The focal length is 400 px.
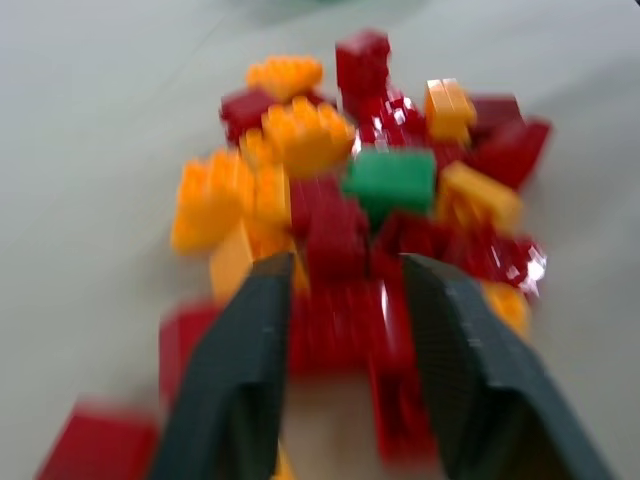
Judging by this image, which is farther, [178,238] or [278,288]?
[178,238]

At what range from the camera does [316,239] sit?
0.16 meters

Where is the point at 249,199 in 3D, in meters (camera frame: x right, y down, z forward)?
(-0.032, -0.019, 0.182)

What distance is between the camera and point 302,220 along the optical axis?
0.17 meters

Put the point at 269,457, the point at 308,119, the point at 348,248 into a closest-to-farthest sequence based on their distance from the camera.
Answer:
the point at 269,457 → the point at 348,248 → the point at 308,119

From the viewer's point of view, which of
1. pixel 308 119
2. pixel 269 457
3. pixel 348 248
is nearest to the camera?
pixel 269 457

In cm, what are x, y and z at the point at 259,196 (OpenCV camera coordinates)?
(-2.8, -2.1, 18.3)

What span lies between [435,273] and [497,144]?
0.14 meters

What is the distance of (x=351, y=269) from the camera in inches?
6.20

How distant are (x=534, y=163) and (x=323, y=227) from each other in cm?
11.5

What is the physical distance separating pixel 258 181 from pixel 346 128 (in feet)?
0.20

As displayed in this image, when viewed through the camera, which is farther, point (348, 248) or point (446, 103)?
point (446, 103)

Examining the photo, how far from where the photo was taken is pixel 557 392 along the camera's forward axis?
0.217ft

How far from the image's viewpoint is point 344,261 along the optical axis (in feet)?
0.51

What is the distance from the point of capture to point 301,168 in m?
0.21

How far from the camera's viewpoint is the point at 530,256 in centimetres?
15.6

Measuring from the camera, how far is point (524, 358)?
0.222ft

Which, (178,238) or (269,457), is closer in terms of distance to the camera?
(269,457)

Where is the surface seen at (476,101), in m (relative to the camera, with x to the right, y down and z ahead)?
(0.090, -0.081, 0.226)

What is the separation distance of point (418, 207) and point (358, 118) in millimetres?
95

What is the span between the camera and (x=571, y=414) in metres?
0.06

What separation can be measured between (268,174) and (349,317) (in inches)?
3.36

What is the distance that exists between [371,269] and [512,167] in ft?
0.32
